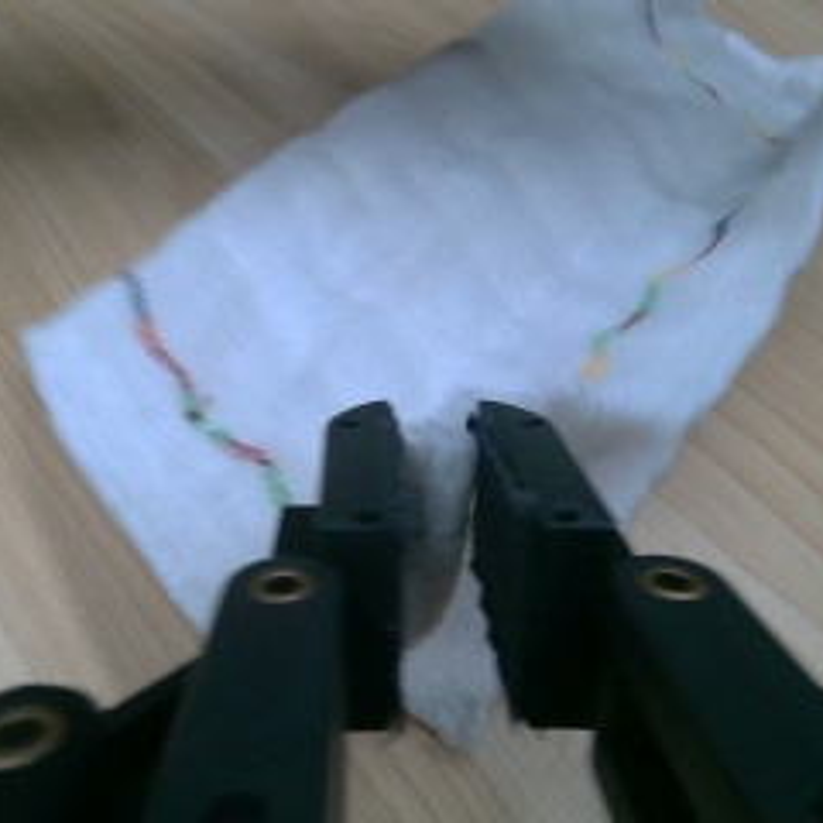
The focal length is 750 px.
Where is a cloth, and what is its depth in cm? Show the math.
Location: (526, 238)
Opposite edges: (286, 145), (685, 430)
Span in pixels = sqrt((685 - 286)^2 + (430 - 145)^2) = 490 px
True span: about 13.9 cm
Distance from the camera = focal length * true span / span in pixels = 750 * 13.9 / 490 = 21.3 cm
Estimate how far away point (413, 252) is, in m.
0.209
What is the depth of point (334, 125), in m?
0.230
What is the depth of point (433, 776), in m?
0.145
